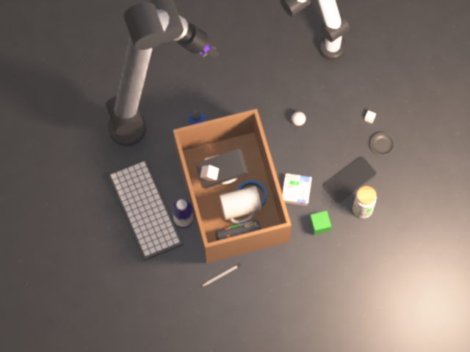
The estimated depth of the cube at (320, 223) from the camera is 14 ft.
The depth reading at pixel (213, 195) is 15 ft.
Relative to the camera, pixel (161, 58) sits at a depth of 15 ft.
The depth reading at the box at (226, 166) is 14 ft.
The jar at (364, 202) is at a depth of 14 ft.
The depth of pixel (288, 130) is 15 ft.
